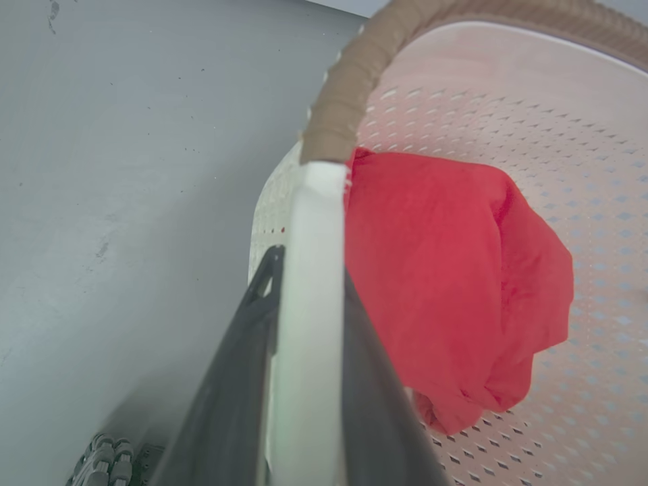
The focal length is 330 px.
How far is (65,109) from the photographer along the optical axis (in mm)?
225

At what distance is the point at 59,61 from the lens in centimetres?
22.1

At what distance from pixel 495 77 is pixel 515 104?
0.034 metres

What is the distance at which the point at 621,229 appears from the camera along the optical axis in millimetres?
259

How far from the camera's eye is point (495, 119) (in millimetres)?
210

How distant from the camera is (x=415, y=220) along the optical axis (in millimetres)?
212

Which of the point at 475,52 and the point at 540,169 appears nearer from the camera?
the point at 475,52

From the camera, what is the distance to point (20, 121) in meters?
0.217

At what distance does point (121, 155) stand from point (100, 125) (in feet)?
0.085

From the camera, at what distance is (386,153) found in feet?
0.730

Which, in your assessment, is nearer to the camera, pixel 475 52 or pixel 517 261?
pixel 475 52

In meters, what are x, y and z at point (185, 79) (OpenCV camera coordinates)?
(-0.109, -0.129, 0.252)

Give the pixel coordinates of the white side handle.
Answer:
(311, 223)

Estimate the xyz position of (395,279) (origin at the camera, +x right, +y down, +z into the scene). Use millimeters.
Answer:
(44, 23, 208)

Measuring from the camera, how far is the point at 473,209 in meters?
0.215

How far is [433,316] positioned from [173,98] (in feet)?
0.813

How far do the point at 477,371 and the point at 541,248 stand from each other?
0.311 ft

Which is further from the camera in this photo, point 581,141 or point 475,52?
point 581,141
